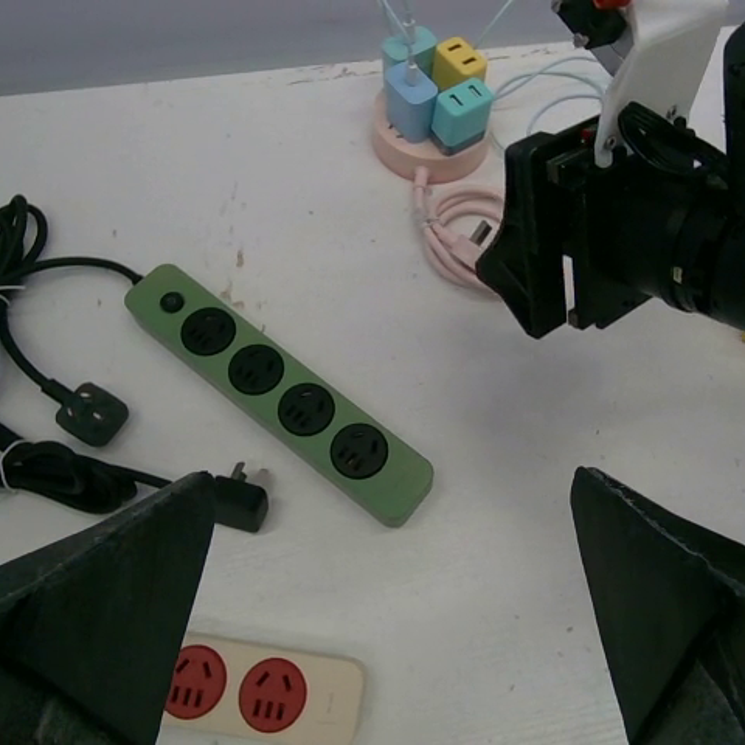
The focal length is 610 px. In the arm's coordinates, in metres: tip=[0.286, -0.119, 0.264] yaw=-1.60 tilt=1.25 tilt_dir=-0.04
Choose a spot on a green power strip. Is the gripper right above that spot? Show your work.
Green power strip: pixel (382, 474)
Spot straight below the gripper: (395, 576)
Offset right in the image ≈ -0.010 m
Offset up in the image ≈ 0.059 m
Image right, in the arm's axes = (cos(yaw), sin(yaw)) = (cos(-1.60), sin(-1.60)) = (-0.029, -1.000)
Image up, in the arm's axes = (-sin(yaw), cos(yaw)) = (1.000, -0.029)
Move = offset right × image right + offset up × image up = -0.010 × (-0.029, -1.000) + 0.059 × (1.000, -0.029) = (0.059, 0.008) m
Target = tip + move = (0.286, -0.119) + (0.059, 0.008) = (0.345, -0.111) m
Distance to move = √(0.059² + 0.008²) = 0.060 m
Lined up (within 0.02 m)? 0.060 ≥ 0.02, so no
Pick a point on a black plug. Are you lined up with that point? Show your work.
Black plug: pixel (241, 500)
Spot straight below the gripper: (395, 576)
Offset right in the image ≈ -0.094 m
Offset up in the image ≈ 0.040 m
Image right, in the arm's axes = (cos(yaw), sin(yaw)) = (cos(-1.60), sin(-1.60)) = (-0.029, -1.000)
Image up, in the arm's axes = (-sin(yaw), cos(yaw)) = (1.000, -0.029)
Move = offset right × image right + offset up × image up = -0.094 × (-0.029, -1.000) + 0.040 × (1.000, -0.029) = (0.043, 0.093) m
Target = tip + move = (0.286, -0.119) + (0.043, 0.093) = (0.329, -0.026) m
Distance to move = √(0.043² + 0.093²) = 0.102 m
Lined up (within 0.02 m)? 0.102 ≥ 0.02, so no
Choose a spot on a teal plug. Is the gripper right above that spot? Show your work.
Teal plug: pixel (461, 112)
Spot straight below the gripper: (395, 576)
Offset right in the image ≈ 0.043 m
Offset up in the image ≈ 0.317 m
Image right, in the arm's axes = (cos(yaw), sin(yaw)) = (cos(-1.60), sin(-1.60)) = (-0.029, -1.000)
Image up, in the arm's axes = (-sin(yaw), cos(yaw)) = (1.000, -0.029)
Move = offset right × image right + offset up × image up = 0.043 × (-0.029, -1.000) + 0.317 × (1.000, -0.029) = (0.316, -0.052) m
Target = tip + move = (0.286, -0.119) + (0.316, -0.052) = (0.602, -0.171) m
Distance to move = √(0.316² + (-0.052)²) = 0.320 m
Lined up (within 0.02 m)? 0.320 ≥ 0.02, so no
